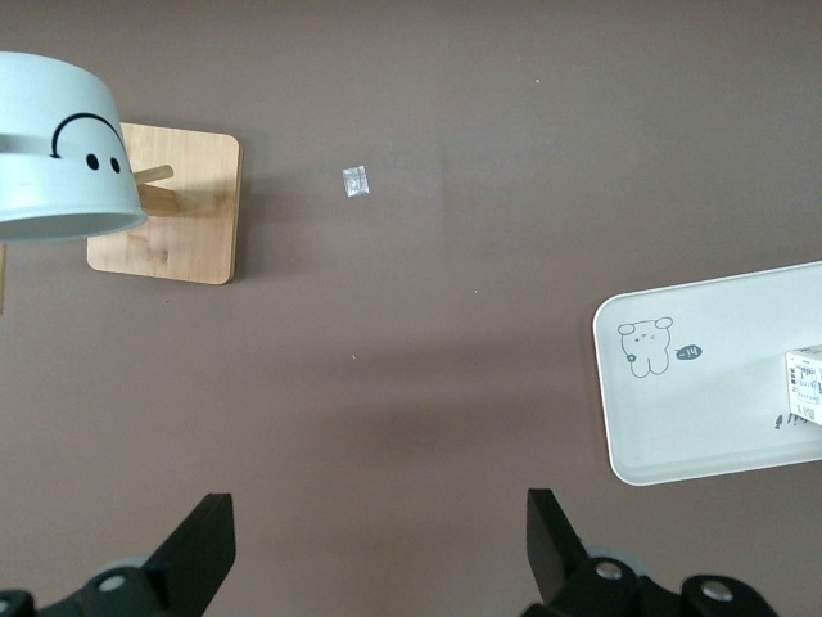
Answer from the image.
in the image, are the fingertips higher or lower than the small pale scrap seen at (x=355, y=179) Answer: lower
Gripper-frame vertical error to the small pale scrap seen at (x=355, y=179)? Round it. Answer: up by 17 centimeters
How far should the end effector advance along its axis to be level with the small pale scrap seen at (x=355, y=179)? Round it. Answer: 38 centimeters
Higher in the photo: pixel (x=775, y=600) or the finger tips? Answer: the finger tips
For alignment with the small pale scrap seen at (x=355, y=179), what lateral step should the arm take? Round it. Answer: left by 5 centimeters
